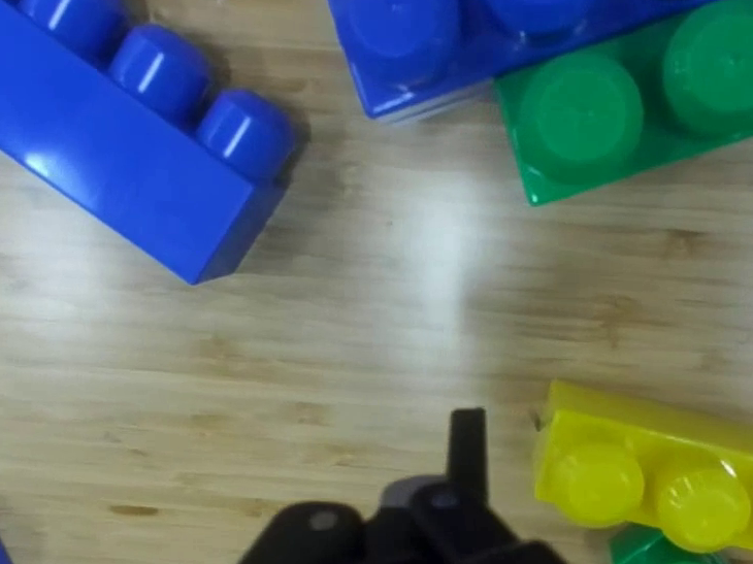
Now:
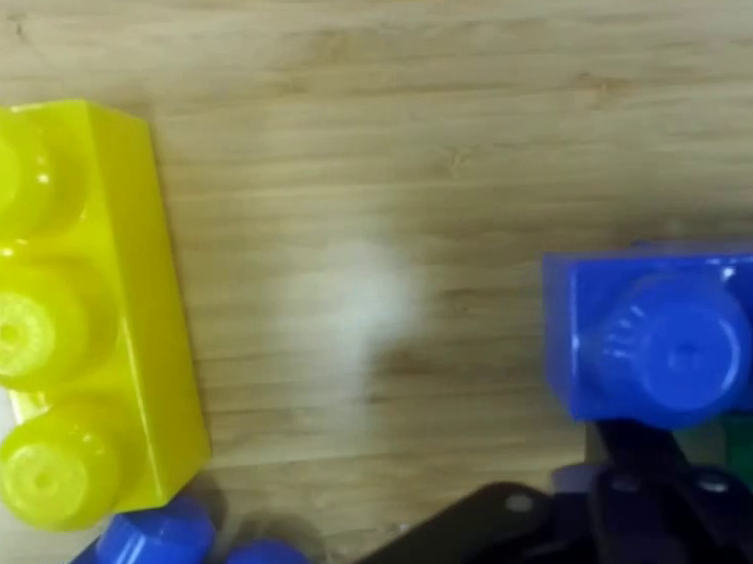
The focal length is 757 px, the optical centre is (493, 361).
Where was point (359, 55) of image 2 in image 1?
out of view
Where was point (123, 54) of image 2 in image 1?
out of view
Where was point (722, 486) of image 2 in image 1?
on the gripper
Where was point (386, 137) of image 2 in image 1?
out of view
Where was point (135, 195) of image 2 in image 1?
out of view
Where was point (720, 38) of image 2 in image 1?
out of view
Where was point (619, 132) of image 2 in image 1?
out of view
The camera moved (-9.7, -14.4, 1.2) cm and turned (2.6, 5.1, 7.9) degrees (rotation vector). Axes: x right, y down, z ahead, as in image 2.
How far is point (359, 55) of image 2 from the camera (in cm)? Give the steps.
In image 1: out of view, so can't triangulate
Estimated depth ~ 20.0 cm
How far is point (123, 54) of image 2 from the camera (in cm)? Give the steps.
In image 1: out of view, so can't triangulate
Estimated depth ~ 19.6 cm
